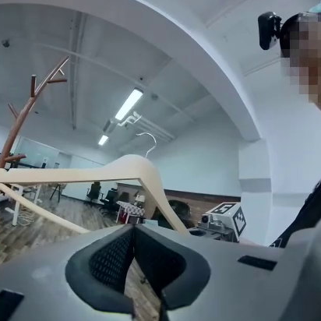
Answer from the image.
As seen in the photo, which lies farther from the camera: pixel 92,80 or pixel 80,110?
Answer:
Farther: pixel 80,110
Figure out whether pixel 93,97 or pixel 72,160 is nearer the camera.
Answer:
Should be pixel 93,97.
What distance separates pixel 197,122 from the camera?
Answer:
Close to 8.9 feet.
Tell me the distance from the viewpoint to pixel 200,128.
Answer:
8.6 feet from the camera.
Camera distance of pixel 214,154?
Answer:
Maybe 7.1 feet.
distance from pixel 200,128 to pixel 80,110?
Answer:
Around 12.4 feet, point to point.
